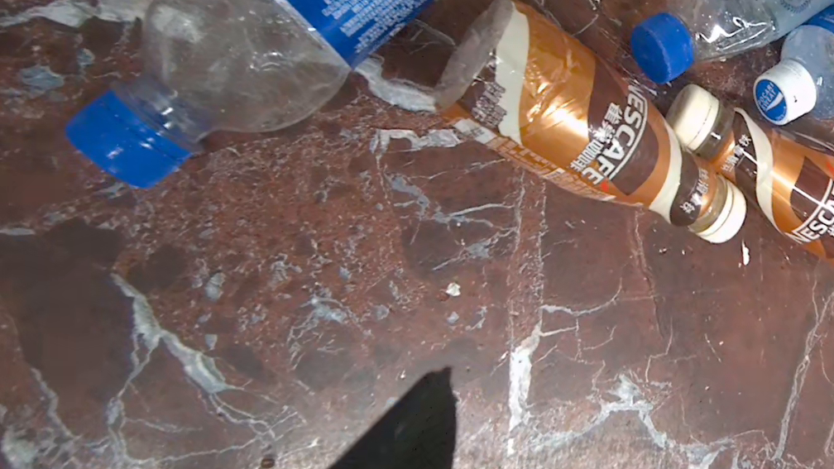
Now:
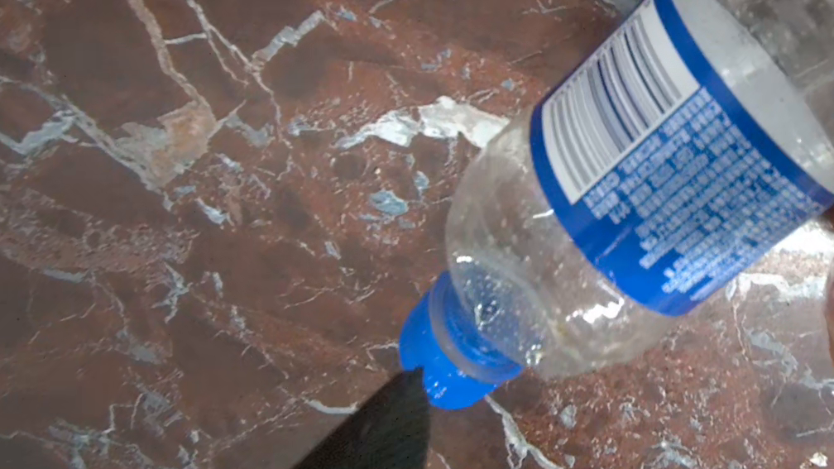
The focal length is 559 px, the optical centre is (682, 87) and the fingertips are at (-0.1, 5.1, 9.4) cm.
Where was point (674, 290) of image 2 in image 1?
[330, 16]
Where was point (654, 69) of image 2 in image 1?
out of view
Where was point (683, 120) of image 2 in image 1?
out of view
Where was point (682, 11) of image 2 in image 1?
out of view
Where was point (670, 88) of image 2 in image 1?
out of view
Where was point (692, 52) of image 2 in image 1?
out of view
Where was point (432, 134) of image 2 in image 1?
[107, 18]
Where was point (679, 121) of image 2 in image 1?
out of view
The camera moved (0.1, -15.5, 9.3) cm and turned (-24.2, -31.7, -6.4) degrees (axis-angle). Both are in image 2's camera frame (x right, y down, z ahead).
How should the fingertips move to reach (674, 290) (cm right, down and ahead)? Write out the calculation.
Match in image 1: (330, 16)
Lens distortion: small
Without the rotation = (330, 16) rotated by (24.2, 31.7, 6.4) degrees = (680, -247)
Parallax in y = -247 - 290 = -537 px
Pixels from centre = -247 - 87 = -334 px
Depth = (focal length · move down - pixels from centre · move ahead) / parallax = (559 · (-15.5) - (-334) · 9.3) / (-537) = (-8664.5 - (-3106.2)) / (-537) = -5558.3 / (-537) = 10.4 cm
Right of the camera ≈ -0.1 cm
Down from the camera ≈ 3.5 cm
Offset = (right, down, depth) - fingertips = (-0.1, 3.5, 10.4) - (-0.1, 5.1, 9.4) = (0.0, -1.6, 1.0) cm
Would closing now pinch that exact spot? no
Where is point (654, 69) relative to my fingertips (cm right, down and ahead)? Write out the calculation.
Match in image 1: out of view, so can't triangulate
Estimated depth ≈ 9.8 cm
Right of the camera = (x - centre x) · depth / focal length = (654 - 682) · 9.8 / 559 = -0.5 cm
Down from the camera = (y - centre y) · depth / focal length = (69 - 87) · 9.8 / 559 = -0.3 cm
Offset = (right, down, depth) - fingertips = (-0.5, -0.3, 9.8) - (-0.1, 5.1, 9.4) = (-0.4, -5.4, 0.4) cm
Would closing now pinch that exact spot? no
